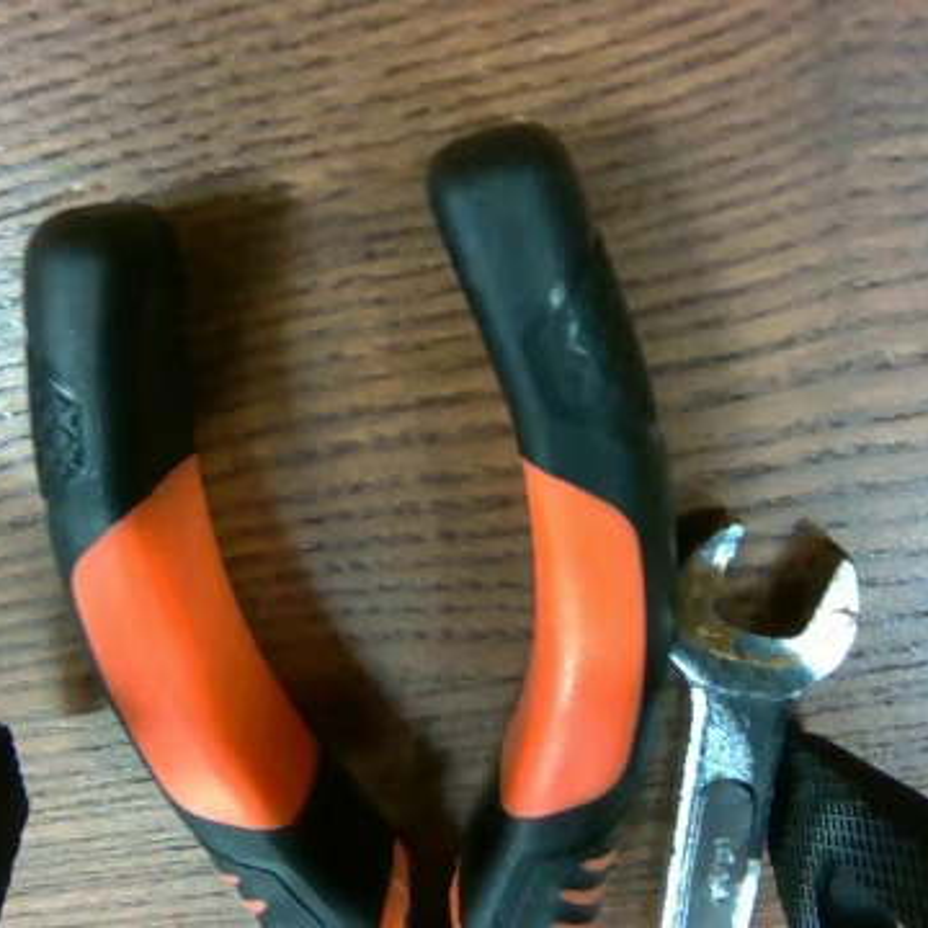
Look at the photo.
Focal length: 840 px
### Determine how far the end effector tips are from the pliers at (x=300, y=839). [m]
About 0.014 m

